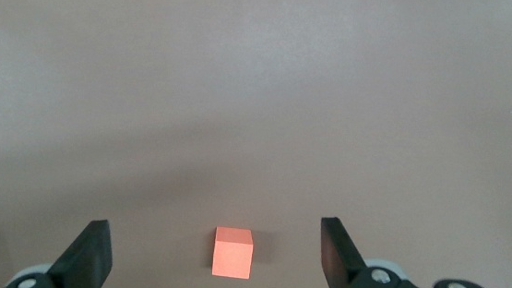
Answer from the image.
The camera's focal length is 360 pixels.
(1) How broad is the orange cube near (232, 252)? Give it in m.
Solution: Approx. 0.066 meters.
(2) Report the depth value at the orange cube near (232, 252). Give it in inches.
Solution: Approx. 23.5 inches.
